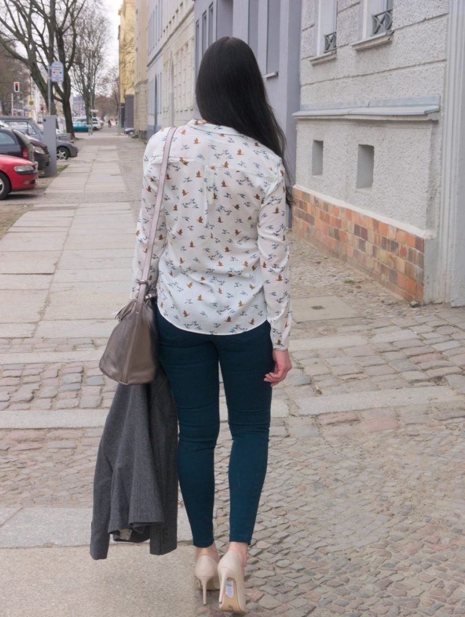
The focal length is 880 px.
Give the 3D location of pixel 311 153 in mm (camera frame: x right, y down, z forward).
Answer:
(1083, -2132, 12086)

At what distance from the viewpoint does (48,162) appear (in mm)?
25235

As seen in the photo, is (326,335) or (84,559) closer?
(84,559)

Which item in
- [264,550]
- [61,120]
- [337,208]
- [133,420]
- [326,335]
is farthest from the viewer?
[61,120]

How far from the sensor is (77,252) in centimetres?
1183

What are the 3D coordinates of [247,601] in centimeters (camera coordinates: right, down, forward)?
(5, 103, 310)

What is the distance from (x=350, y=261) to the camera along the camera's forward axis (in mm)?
9857

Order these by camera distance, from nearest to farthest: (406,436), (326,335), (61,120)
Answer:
(406,436), (326,335), (61,120)

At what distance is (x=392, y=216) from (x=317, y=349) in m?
2.34

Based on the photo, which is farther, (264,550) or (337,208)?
(337,208)

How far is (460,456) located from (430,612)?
1.61 m

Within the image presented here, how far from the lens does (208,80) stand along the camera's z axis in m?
2.80

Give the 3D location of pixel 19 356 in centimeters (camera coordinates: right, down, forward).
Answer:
(-161, 36, 667)

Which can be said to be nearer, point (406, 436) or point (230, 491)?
point (230, 491)

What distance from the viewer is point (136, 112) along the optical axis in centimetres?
7479

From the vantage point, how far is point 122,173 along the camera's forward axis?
1086 inches

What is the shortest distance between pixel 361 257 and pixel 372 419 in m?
4.44

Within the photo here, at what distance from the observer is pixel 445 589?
3.17 m

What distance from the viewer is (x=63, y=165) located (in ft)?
103

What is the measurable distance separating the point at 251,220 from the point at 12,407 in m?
3.23

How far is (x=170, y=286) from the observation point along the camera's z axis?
2852mm

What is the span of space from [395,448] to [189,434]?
2.00 metres

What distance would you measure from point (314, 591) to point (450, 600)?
1.57 ft
